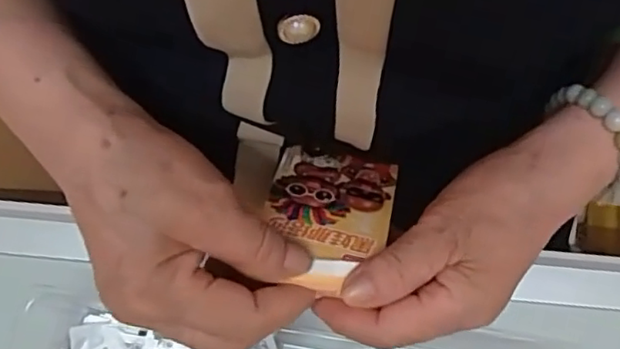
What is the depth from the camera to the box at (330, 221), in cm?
32.4
